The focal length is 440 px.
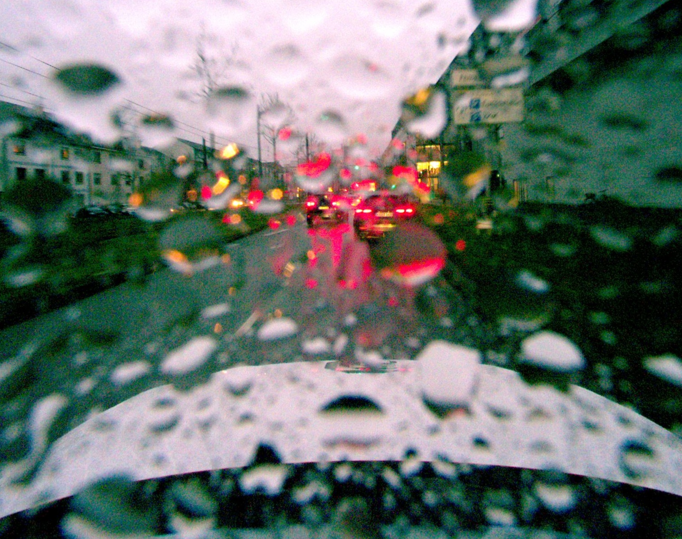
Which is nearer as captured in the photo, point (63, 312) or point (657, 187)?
point (63, 312)

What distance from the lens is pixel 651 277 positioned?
599cm

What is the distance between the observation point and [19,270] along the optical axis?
919 centimetres

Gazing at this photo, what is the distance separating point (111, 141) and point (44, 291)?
28.1 m

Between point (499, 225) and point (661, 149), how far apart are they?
12128mm

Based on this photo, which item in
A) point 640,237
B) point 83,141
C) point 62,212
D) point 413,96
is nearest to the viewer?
point 640,237

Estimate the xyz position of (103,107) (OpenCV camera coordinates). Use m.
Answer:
(-16.56, -11.12, 29.85)

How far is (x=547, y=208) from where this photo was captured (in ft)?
38.4

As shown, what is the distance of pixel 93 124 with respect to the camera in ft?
96.5

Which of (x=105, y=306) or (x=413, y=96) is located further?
(x=413, y=96)

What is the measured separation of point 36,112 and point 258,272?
6484 cm

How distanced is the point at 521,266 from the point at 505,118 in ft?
19.0

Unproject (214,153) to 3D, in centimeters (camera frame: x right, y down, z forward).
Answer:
(-515, -467, 1763)

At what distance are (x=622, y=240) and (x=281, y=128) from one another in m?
24.8

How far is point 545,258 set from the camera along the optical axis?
8162mm

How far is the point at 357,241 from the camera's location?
1243 centimetres

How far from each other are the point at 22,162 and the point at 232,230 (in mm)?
46208

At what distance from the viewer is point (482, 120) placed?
11548mm

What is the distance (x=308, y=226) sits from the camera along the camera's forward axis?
70.0 feet

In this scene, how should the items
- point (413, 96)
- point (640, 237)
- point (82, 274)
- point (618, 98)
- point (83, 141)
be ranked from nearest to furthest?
point (82, 274)
point (640, 237)
point (413, 96)
point (618, 98)
point (83, 141)

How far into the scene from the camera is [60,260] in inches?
403

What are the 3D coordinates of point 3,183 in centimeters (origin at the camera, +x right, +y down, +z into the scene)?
(-3577, -912, 4711)

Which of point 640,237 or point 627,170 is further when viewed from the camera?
point 627,170
